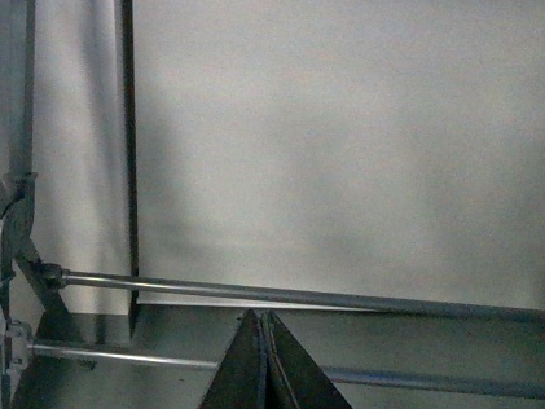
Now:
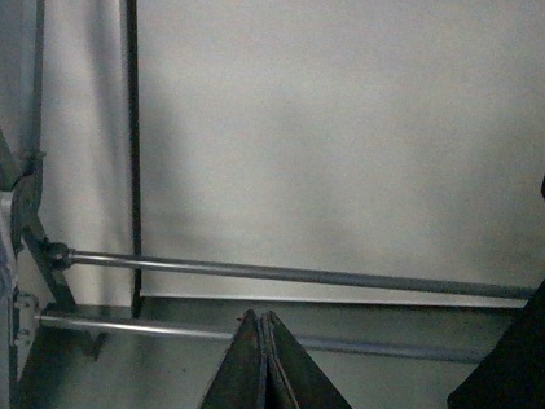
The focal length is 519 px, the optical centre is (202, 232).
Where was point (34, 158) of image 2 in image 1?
[25, 181]
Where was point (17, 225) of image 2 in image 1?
[8, 251]
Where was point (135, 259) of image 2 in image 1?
[132, 280]
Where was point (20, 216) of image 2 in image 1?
[11, 242]
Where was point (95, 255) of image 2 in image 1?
[90, 276]
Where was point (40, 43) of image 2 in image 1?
[31, 62]
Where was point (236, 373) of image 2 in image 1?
on the gripper
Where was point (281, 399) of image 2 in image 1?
on the gripper
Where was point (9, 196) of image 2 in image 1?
out of view
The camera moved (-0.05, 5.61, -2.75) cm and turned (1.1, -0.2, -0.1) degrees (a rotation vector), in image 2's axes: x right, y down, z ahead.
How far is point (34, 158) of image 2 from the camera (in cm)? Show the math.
Same point in image 1: (25, 181)
Lens distortion: small
Without the rotation = (25, 181) rotated by (-1.1, 0.2, 0.1) degrees = (27, 191)
Shift in y = 191 − 158 = 33 px
Pixels from centre = 191 − 232 = -41 px
Depth = (focal length × move down − pixels from centre × move ahead) / shift = (519 × 5.61 − (-41) × (-2.75)) / 33 = (2911.59 − 112.75) / 33 = 2798.84 / 33 = 84.8 cm
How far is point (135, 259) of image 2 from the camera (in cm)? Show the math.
Same point in image 1: (132, 280)
Lens distortion: small
Without the rotation = (132, 280) rotated by (-1.1, 0.2, 0.1) degrees = (134, 290)
Shift in y = 290 − 259 = 31 px
Pixels from centre = 290 − 232 = 58 px
Depth = (focal length × move down − pixels from centre × move ahead) / shift = (519 × 5.61 − 58 × (-2.75)) / 31 = (2911.59 − (-159.5)) / 31 = 3071.09 / 31 = 99.1 cm
